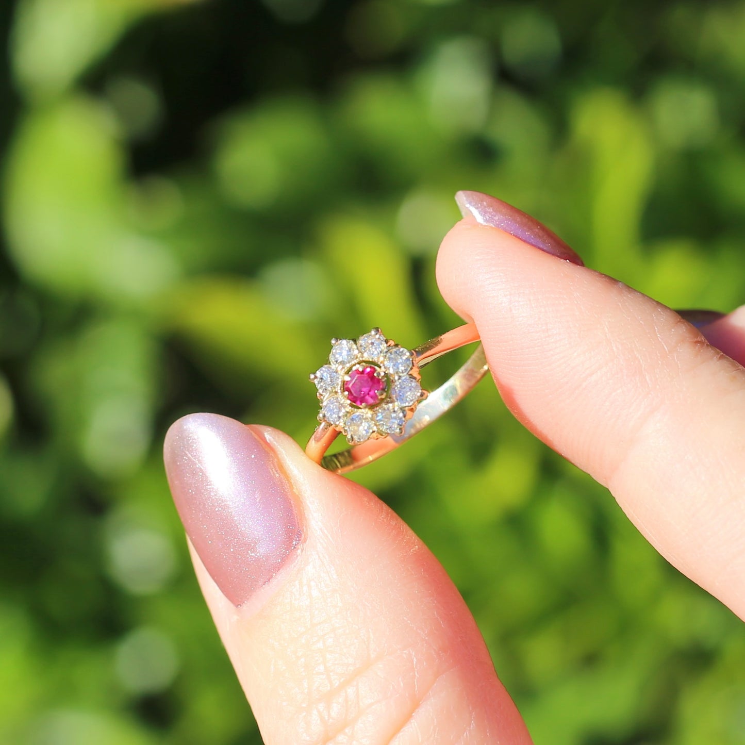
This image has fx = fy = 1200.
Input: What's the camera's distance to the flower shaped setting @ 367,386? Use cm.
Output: 10.2cm.
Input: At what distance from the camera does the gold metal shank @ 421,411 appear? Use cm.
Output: 11.1cm.
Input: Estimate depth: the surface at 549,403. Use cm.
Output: 9.9cm.
